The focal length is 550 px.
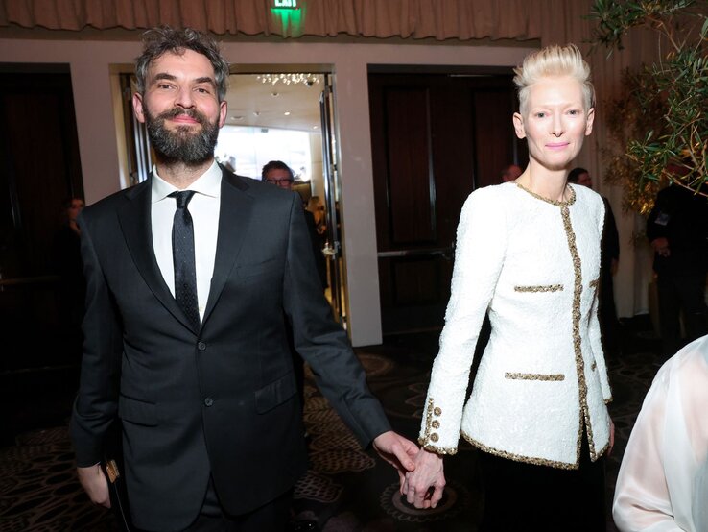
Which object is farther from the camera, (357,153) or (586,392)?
(357,153)

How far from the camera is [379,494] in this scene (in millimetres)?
2818

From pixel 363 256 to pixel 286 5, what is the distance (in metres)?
2.49

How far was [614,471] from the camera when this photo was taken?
2848 mm

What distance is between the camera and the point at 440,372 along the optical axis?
1380mm

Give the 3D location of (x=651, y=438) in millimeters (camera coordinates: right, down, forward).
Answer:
(440, 254, 816)

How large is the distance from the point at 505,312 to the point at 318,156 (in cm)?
1419

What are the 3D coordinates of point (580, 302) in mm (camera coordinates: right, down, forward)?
(587, 93, 1430)

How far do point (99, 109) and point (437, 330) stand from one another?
4.11 m

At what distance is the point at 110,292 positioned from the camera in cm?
138

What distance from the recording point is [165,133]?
1369mm

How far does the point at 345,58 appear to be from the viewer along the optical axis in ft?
18.0

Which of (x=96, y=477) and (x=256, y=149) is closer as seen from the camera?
(x=96, y=477)

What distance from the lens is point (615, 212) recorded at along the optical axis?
20.8 feet

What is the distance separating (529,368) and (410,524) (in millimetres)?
1484

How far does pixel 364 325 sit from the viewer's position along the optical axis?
5785 millimetres

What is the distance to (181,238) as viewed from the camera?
134cm

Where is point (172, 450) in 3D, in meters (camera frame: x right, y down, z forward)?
(-0.43, 0.44, 1.31)

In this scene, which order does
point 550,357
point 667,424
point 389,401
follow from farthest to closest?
1. point 389,401
2. point 550,357
3. point 667,424

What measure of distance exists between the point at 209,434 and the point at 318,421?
8.85 feet

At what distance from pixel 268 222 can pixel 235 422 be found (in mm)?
494

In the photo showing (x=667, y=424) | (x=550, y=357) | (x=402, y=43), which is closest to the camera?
(x=667, y=424)

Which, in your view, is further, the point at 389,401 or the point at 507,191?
the point at 389,401
